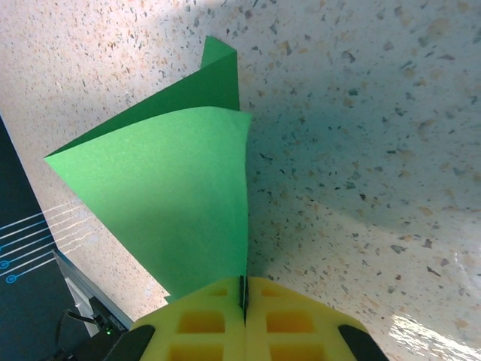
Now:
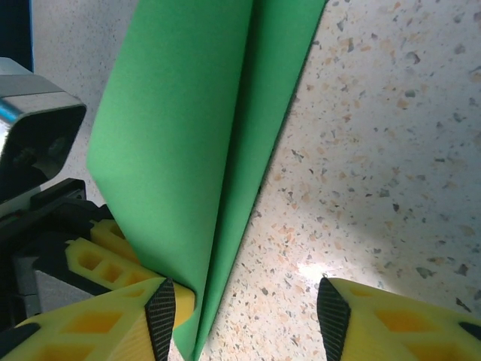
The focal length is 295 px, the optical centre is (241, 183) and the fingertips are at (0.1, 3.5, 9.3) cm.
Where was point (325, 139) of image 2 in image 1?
[287, 141]
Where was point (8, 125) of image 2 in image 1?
out of view
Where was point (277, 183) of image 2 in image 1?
[255, 184]
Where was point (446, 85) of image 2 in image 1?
[383, 81]
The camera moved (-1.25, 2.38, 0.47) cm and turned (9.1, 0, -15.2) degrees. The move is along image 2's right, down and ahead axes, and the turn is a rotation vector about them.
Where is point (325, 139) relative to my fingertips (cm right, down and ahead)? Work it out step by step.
In image 1: (287, 141)
Lens distortion: small
Corrected for the turn = (287, 141) rotated by (-9.1, 0, 15.2) degrees = (290, 201)
Shift in y = 201 - 139 = 62 px
Pixels from centre = 201 - 183 = 18 px
Depth = (focal length * move down - pixels from centre * move ahead) / shift = (295 * 2.38 - 18 * 0.47) / 62 = (702.1 - 8.46) / 62 = 693.64 / 62 = 11.2 cm
Right of the camera = (x - centre x) * depth / focal length = (325 - 241) * 11.2 / 295 = 3.2 cm
Down from the camera = (y - centre y) * depth / focal length = (139 - 183) * 11.2 / 295 = -1.7 cm
Offset = (right, down, depth) - fingertips = (3.2, -1.7, 11.2) - (0.1, 3.5, 9.3) = (3.1, -5.2, 1.9) cm
Would the fingertips close on that exact spot? no
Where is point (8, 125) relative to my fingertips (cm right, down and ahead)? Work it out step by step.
In image 1: out of view, so can't triangulate
Estimated depth ~ 9.7 cm
Right of the camera = (x - centre x) * depth / focal length = (8 - 241) * 9.7 / 295 = -7.7 cm
Down from the camera = (y - centre y) * depth / focal length = (125 - 183) * 9.7 / 295 = -1.9 cm
Offset = (right, down, depth) - fingertips = (-7.7, -1.9, 9.7) - (0.1, 3.5, 9.3) = (-7.8, -5.4, 0.4) cm
Would the fingertips close on that exact spot? no
